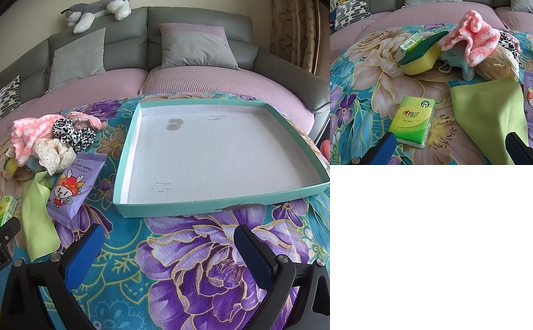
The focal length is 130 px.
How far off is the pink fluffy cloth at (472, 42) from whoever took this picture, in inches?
I'd estimate 6.0 inches.
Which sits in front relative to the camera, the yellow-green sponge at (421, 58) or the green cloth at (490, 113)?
The green cloth is closer.
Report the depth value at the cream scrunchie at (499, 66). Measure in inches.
Its depth is about 6.5 inches.
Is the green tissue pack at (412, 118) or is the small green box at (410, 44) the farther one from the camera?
The small green box is further away.
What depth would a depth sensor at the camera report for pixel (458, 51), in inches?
Pixel (458, 51) sits about 7.1 inches away.
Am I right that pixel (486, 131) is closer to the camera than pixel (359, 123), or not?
Yes.
